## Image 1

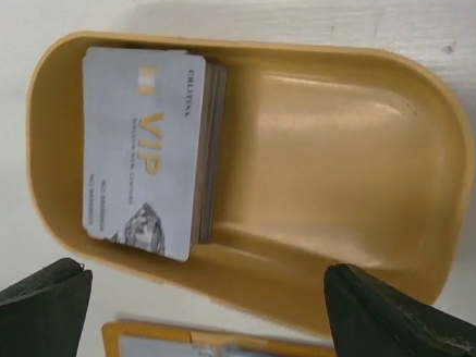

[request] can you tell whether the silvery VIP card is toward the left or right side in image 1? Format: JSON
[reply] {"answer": "left"}
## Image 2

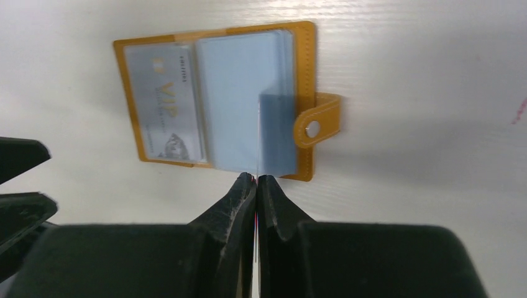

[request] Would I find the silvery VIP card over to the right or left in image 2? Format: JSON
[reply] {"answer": "left"}
